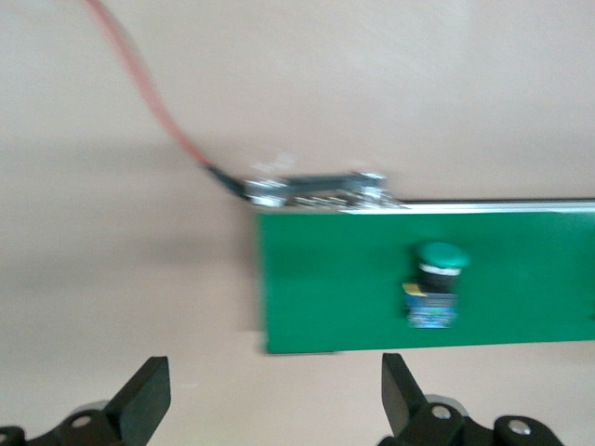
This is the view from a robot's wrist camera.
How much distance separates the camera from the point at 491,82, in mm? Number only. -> 357
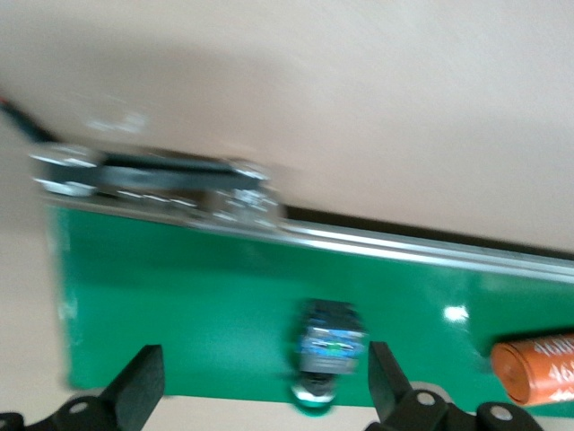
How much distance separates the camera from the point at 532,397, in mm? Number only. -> 256
